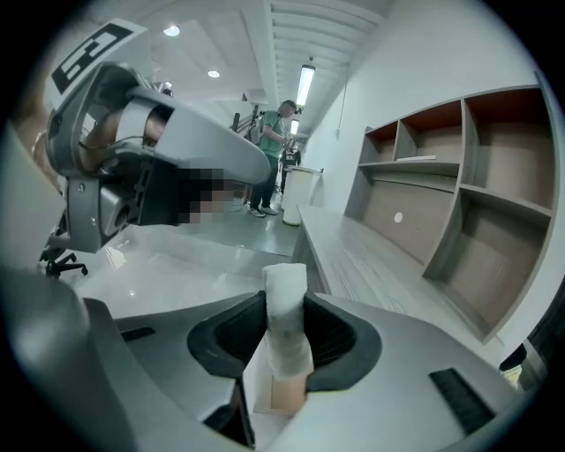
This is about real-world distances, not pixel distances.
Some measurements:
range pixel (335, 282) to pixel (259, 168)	21 cm
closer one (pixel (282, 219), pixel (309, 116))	Pixel (282, 219)
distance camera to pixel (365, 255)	34 cm
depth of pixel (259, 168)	9 cm
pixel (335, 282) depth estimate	21 cm
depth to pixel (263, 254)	102 cm
